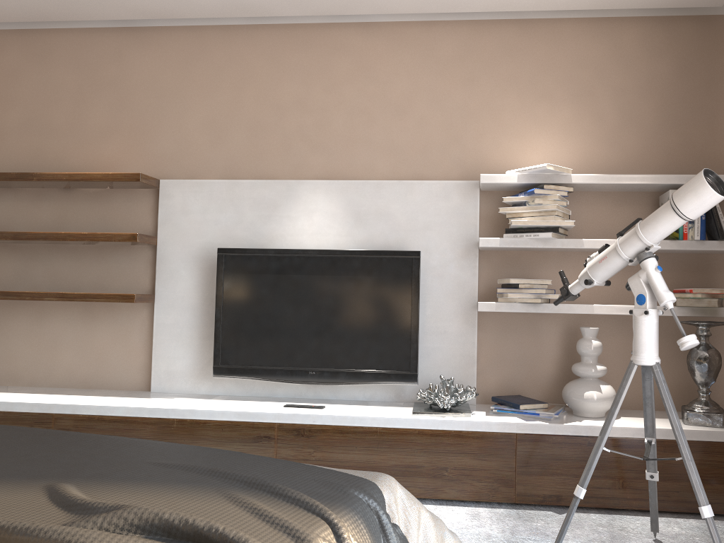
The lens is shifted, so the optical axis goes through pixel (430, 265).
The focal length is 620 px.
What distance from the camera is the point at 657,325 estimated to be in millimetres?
2207

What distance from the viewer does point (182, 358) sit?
3470mm

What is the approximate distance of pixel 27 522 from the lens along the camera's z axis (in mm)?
821

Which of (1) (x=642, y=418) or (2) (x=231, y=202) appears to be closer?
(1) (x=642, y=418)

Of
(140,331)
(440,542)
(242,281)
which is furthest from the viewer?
(140,331)

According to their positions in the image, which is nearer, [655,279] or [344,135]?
[655,279]

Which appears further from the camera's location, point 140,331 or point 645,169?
point 140,331

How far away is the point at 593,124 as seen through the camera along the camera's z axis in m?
3.36

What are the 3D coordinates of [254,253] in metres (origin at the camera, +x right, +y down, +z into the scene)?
(-0.94, -0.06, 3.31)

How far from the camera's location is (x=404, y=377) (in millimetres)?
3199

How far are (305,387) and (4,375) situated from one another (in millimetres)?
1804

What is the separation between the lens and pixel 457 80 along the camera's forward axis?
3448mm

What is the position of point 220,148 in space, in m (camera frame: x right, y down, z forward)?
(-1.20, -0.67, 3.56)

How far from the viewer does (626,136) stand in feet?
11.0

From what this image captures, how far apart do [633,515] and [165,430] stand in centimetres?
224

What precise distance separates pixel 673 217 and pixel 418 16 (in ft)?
6.70

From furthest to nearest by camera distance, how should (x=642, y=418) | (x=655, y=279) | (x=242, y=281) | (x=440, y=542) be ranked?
1. (x=242, y=281)
2. (x=642, y=418)
3. (x=655, y=279)
4. (x=440, y=542)

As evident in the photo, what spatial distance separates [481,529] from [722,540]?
0.97 meters

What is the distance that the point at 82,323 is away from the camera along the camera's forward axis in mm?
3581

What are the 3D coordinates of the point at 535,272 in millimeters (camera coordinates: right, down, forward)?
(567, 39, 3352)

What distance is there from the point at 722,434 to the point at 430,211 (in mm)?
1780

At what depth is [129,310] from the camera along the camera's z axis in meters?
3.56

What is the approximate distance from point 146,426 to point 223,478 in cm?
219
